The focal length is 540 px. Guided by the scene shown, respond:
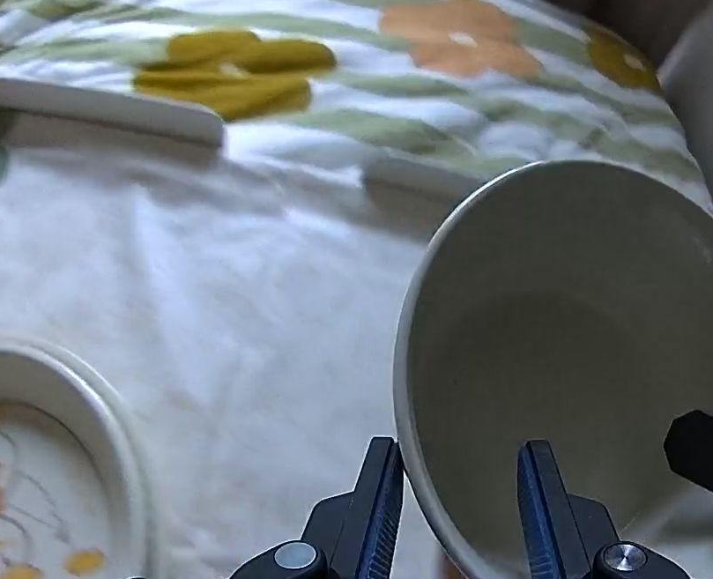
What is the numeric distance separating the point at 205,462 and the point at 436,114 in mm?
663

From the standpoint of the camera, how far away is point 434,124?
2.568 ft

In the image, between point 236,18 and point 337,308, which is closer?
point 337,308

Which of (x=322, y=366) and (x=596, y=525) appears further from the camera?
(x=322, y=366)

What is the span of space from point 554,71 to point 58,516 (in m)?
1.047

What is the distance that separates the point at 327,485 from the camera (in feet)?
0.899

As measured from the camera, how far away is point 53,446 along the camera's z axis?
25.0cm

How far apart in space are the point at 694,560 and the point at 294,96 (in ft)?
2.478

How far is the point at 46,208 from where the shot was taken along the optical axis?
0.346 meters

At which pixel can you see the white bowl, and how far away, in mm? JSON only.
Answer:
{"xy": [594, 342], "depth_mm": 151}

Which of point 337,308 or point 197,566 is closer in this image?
point 197,566

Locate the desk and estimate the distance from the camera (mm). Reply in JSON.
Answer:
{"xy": [215, 325], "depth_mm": 315}

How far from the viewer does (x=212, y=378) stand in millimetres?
296

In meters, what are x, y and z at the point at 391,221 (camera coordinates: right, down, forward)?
(0.025, -0.050, 0.395)

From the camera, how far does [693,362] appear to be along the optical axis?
142 millimetres

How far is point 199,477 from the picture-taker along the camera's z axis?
0.264m

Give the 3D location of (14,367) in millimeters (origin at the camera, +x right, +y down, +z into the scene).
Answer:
(-188, 38, 249)

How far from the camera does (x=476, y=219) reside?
0.126 metres

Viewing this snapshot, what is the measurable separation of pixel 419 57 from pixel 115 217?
2.238 ft
